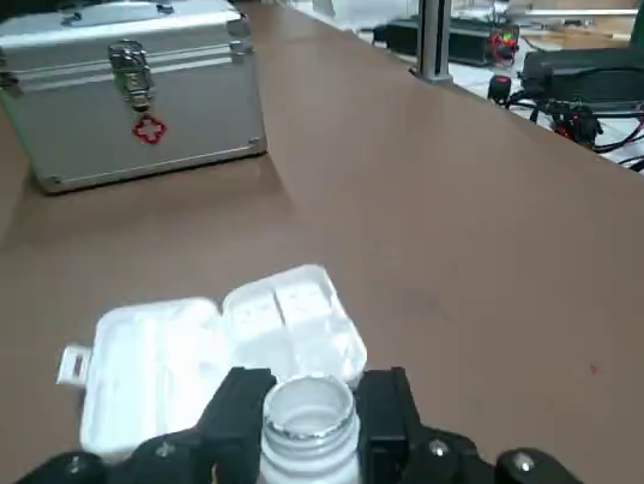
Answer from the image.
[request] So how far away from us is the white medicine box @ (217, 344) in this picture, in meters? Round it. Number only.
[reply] 0.29
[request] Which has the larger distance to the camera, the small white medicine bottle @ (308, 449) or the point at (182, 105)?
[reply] point at (182, 105)
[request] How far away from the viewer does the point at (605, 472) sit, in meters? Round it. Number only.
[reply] 0.22
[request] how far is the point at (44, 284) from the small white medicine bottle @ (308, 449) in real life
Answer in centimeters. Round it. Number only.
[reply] 35
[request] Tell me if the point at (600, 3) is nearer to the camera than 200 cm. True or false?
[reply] true
